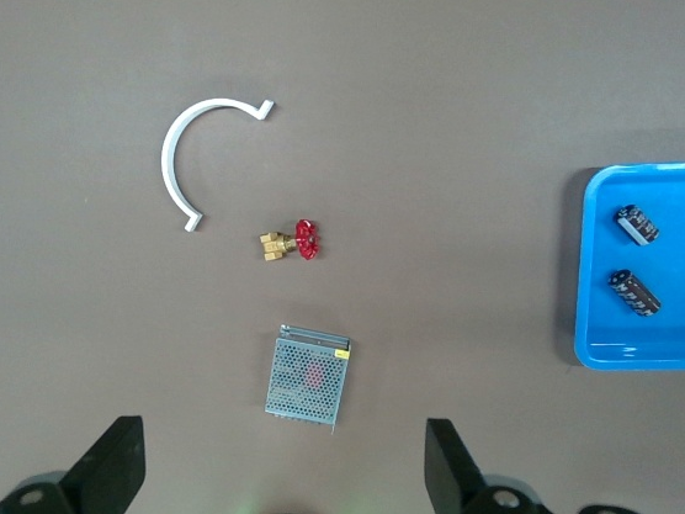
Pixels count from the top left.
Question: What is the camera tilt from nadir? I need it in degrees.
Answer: ~10 deg

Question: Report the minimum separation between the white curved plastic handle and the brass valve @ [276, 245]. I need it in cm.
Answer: ~8 cm

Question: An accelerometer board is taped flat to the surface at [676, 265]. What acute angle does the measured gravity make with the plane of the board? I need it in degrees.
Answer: ~89 deg

